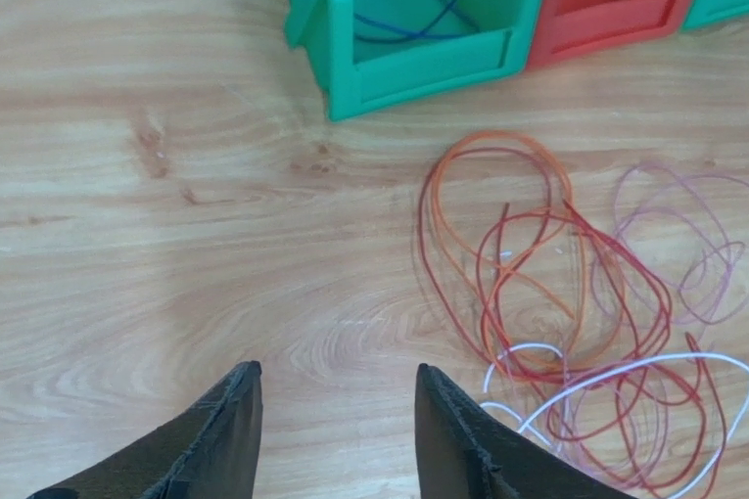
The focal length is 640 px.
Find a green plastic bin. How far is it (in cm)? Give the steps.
Position in the image: (373, 74)
Edges: (285, 32), (533, 32)
Apparent span = 533 − 285 = 248 px
True span ≈ 13.4 cm
Depth = focal length × true span ÷ apparent span = 640 × 13.4 ÷ 248 = 34.6 cm
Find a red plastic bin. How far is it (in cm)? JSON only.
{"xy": [594, 11], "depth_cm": 36.2}
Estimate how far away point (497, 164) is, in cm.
38.7
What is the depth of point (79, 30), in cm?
32.3
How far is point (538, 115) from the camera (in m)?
0.398
